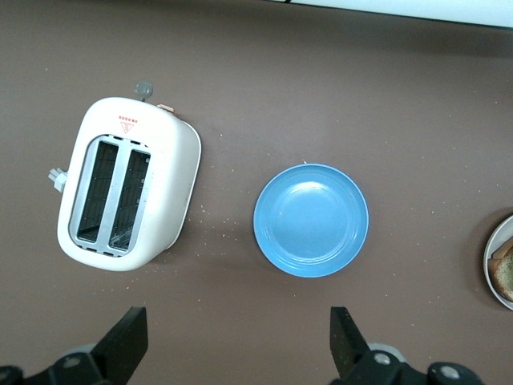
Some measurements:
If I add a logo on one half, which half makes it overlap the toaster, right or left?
left
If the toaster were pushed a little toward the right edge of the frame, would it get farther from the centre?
no
